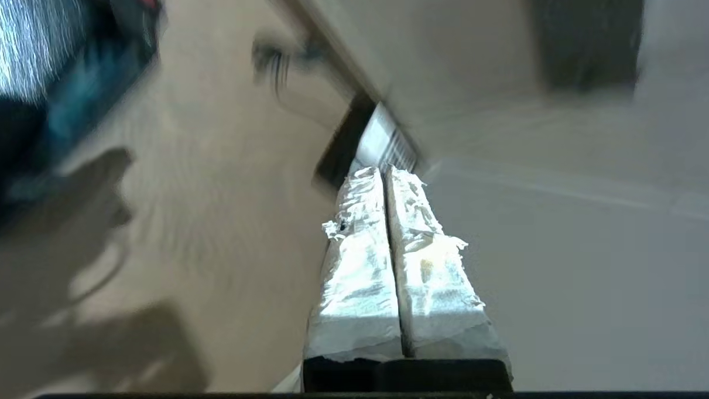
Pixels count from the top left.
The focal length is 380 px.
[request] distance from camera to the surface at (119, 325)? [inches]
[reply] 18 inches
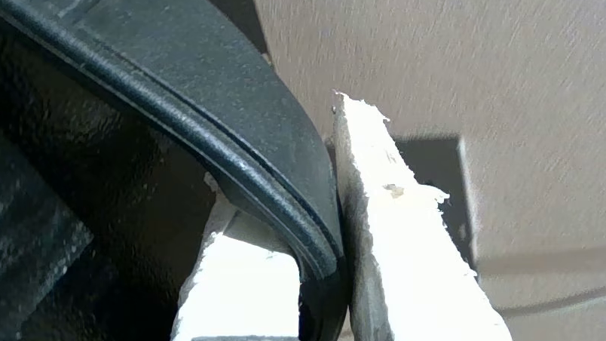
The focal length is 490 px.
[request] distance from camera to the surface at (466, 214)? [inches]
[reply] 14 inches
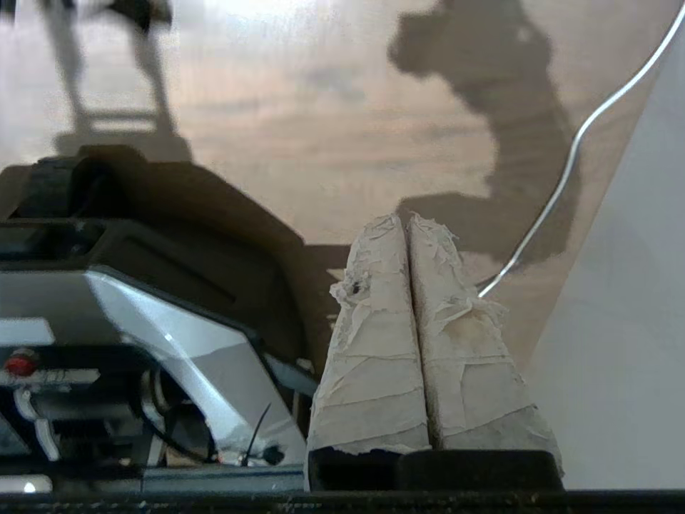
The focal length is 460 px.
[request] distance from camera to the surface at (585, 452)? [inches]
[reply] 27 inches
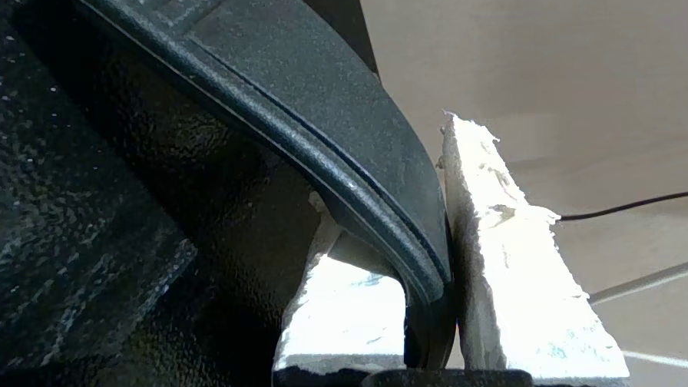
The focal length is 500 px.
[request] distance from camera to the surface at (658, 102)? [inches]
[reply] 10 inches
